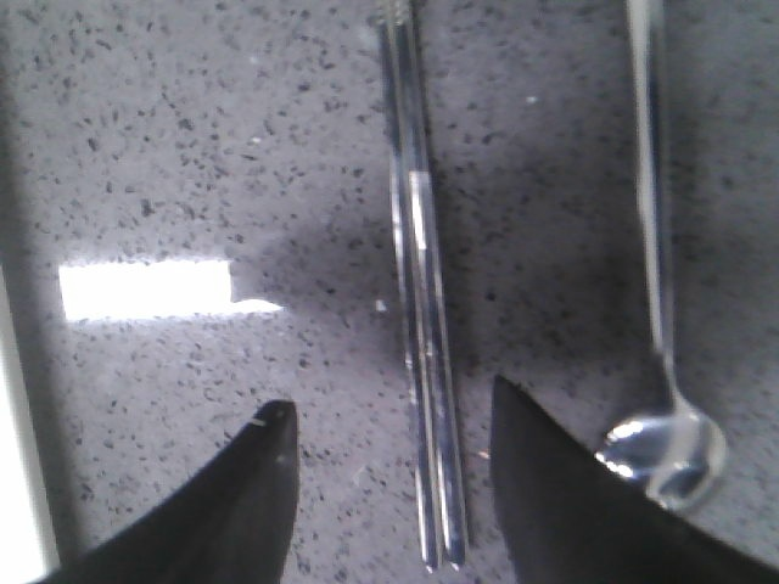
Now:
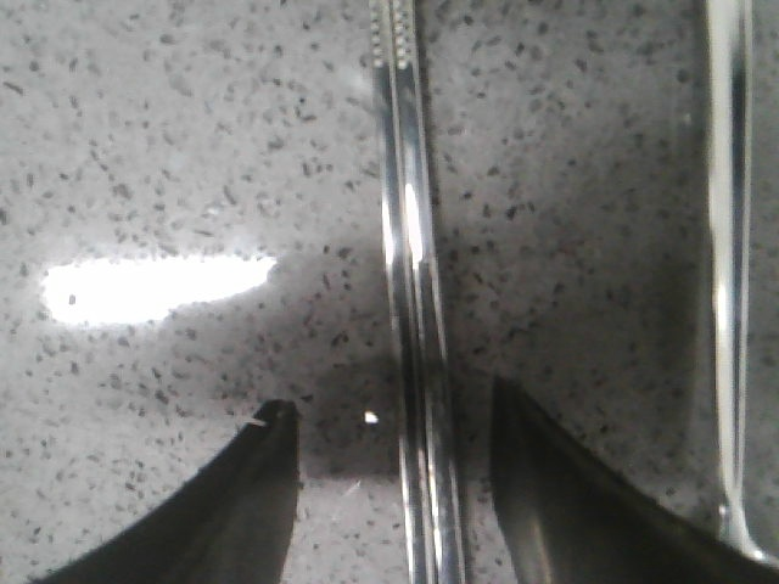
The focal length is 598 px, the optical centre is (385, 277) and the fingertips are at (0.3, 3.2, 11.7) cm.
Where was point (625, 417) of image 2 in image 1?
[580, 304]
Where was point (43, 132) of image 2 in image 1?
[125, 78]
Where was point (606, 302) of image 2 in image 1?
[561, 211]
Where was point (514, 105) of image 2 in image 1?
[486, 54]
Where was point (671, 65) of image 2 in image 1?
[604, 22]
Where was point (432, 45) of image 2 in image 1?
[422, 9]
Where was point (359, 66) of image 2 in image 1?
[367, 25]
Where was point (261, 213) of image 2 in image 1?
[293, 141]
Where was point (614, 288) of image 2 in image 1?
[567, 199]
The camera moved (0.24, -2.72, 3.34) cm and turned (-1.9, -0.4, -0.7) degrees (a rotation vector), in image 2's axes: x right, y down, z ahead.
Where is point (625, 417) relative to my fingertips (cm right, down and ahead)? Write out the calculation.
Match in image 1: (580, 304)
Lens distortion: small
Without the rotation = (580, 304) rotated by (1.9, 0.4, 0.7) degrees = (584, 287)
Disparity in y = 287 - 417 = -130 px
Pixels from centre = 287 - 277 = 10 px
Depth = (focal length * move down - pixels from centre * move ahead) / disparity = (598 * (-2.72) - 10 * 3.34) / (-130) = (-1626.56 - 33.4) / (-130) = -1659.96 / (-130) = 12.8 cm
Right of the camera = (x - centre x) * depth / focal length = (625 - 385) * 12.8 / 598 = 5.1 cm
Down from the camera = (y - centre y) * depth / focal length = (417 - 277) * 12.8 / 598 = 3.0 cm
From the fingertips = (right, down, depth) - fingertips = (5.1, 3.0, 12.8) - (0.3, 3.2, 11.7) = (4.8, -0.2, 1.1) cm
Between the fingers? maybe
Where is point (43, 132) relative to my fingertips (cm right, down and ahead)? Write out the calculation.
Match in image 1: (125, 78)
Lens distortion: small
Without the rotation = (125, 78) rotated by (1.9, 0.4, 0.7) degrees = (130, 53)
Disparity in x = 130 - 43 = 87 px
Pixels from centre = 130 - 385 = -255 px
Depth = (focal length * move right - pixels from centre * move ahead) / disparity = (598 * 0.24 - (-255) * 3.34) / 87 = (143.52 - (-851.7)) / 87 = 995.22 / 87 = 11.4 cm
Right of the camera = (x - centre x) * depth / focal length = (43 - 385) * 11.4 / 598 = -6.5 cm
Down from the camera = (y - centre y) * depth / focal length = (132 - 277) * 11.4 / 598 = -2.8 cm
From the fingertips = (right, down, depth) - fingertips = (-6.5, -2.8, 11.4) - (0.3, 3.2, 11.7) = (-6.8, -6.0, -0.3) cm
Between the fingers? no
